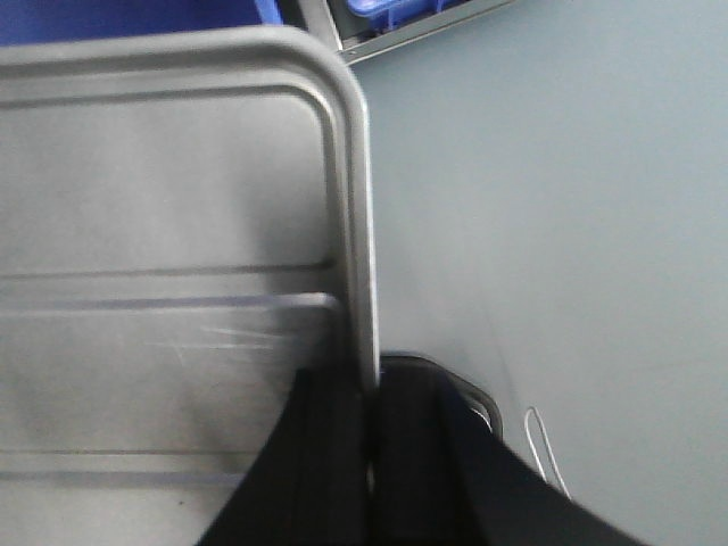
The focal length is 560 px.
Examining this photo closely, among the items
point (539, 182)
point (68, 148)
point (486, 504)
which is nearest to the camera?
point (486, 504)

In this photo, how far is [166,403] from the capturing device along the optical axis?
0.13 m

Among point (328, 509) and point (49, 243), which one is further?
point (49, 243)

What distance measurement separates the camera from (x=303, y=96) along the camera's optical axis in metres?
0.10

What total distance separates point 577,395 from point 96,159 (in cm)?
97.3

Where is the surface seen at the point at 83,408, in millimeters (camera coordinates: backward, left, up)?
(-132, 65, -37)

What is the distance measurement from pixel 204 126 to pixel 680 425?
106.9cm

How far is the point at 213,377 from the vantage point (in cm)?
12.6

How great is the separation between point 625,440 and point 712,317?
0.25 metres

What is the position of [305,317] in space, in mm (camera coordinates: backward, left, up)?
(-115, 12, -13)

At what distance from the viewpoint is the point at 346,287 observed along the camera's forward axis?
0.367 ft

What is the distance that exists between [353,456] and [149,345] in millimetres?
66

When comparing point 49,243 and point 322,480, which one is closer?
point 322,480

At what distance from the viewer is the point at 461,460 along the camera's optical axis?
0.08 metres

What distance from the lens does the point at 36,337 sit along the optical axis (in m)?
0.13

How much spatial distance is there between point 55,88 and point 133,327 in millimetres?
51

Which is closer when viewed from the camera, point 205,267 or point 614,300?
point 205,267

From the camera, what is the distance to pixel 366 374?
104 mm

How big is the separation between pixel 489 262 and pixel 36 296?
861 millimetres

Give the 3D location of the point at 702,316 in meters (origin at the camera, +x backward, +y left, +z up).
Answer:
(-0.941, -0.561, -0.107)

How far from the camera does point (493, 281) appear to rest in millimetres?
939

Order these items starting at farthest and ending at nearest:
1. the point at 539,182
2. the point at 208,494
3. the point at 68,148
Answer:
the point at 539,182 > the point at 208,494 > the point at 68,148

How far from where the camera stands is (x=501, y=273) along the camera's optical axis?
0.94m
